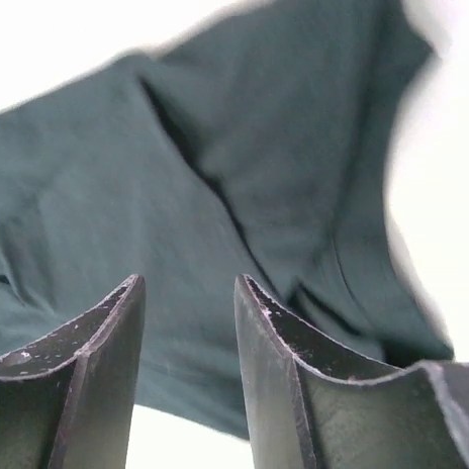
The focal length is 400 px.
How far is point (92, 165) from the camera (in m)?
0.249
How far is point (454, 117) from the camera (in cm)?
14.9
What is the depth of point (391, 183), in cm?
16.8
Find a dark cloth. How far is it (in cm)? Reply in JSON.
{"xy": [211, 161], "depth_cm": 19.4}
